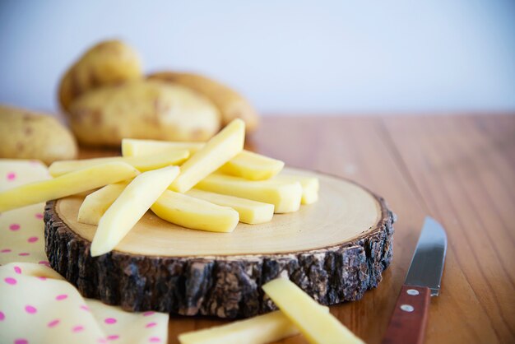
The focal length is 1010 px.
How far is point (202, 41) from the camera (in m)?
1.171
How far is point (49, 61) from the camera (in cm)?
117.6
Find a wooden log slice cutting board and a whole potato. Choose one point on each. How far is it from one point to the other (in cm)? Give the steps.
Wooden log slice cutting board: at (229, 260), depth ≈ 54.1 cm
Whole potato: at (142, 114), depth ≈ 87.4 cm
Difference in the image plane ≈ 12.9 cm
Depth difference = 87.4 − 54.1 = 33.3 cm
Distance = √(difference in the image plane² + depth difference²) = √(12.9² + 33.3²) = 35.7 cm
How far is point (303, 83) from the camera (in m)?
1.211
